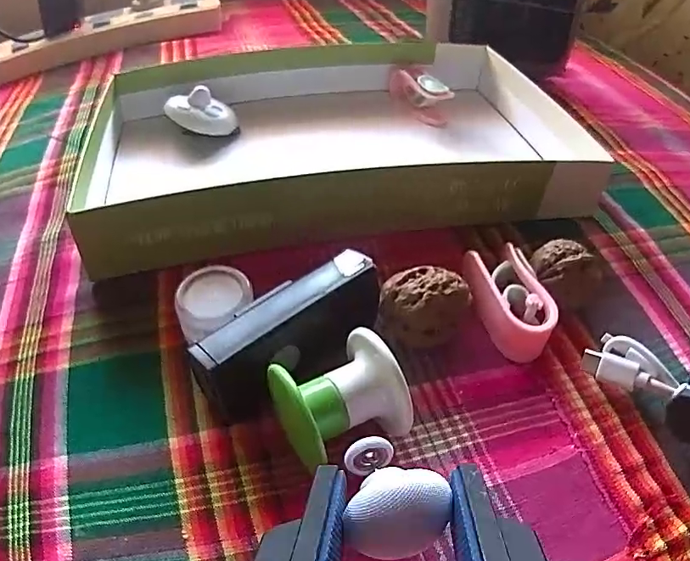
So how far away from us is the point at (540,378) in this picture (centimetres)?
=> 17.3
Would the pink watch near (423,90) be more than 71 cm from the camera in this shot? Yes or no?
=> No.
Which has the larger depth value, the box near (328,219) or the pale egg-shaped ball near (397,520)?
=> box
